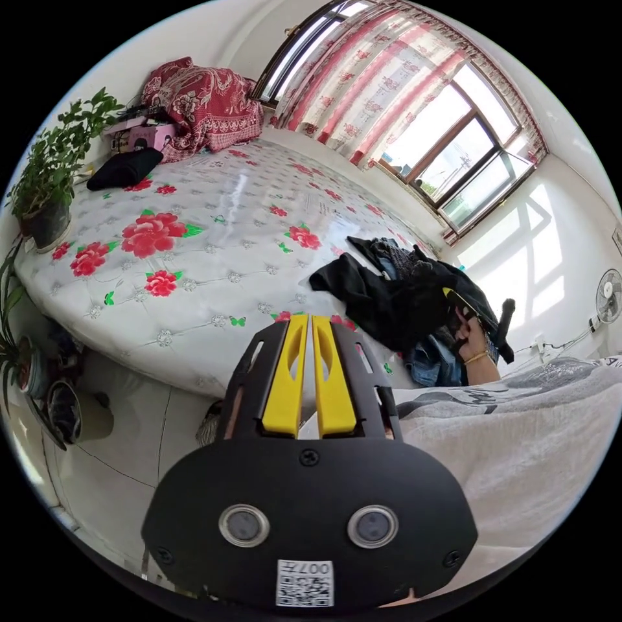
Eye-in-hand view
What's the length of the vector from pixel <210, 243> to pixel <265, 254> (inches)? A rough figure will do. Approx. 6 in
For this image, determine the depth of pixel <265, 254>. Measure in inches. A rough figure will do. Approx. 20 in
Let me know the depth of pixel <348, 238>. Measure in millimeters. Approx. 846 mm
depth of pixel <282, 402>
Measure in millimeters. Approx. 68 mm
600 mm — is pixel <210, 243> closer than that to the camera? Yep
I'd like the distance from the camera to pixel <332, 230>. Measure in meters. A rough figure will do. Approx. 0.82 m
